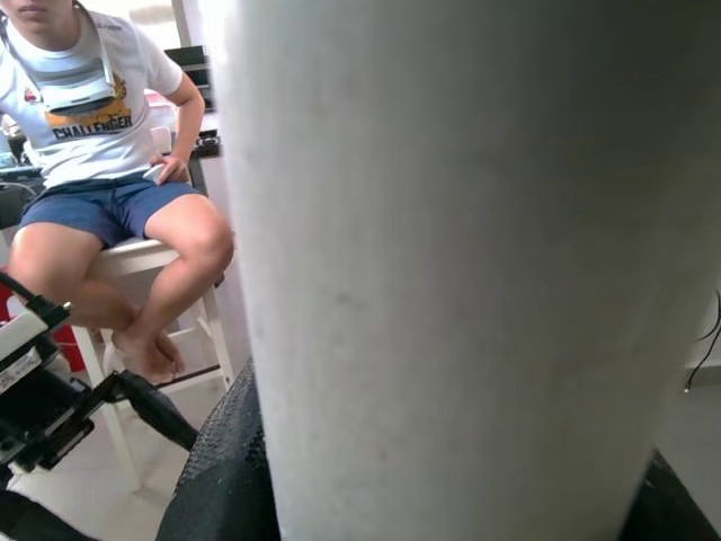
is the camera less than 0.6 meters away from the person at (x=101, y=168)
Yes or no?
Answer: no
In terms of distance from the camera, does the spot at pixel (x=249, y=409) exceed the spot at pixel (x=82, y=152)? Yes or no?
Answer: no
Camera distance of the spot at pixel (x=156, y=47)?
Answer: 1.042 meters
Find the distance between the spot at pixel (x=67, y=202) and the person at (x=101, y=168).
Answer: 0.119 meters
Say the depth of the spot at pixel (x=202, y=470).
Answer: 0.063 meters
Camera-to-spot at pixel (x=104, y=150) range?
Answer: 1.015 meters
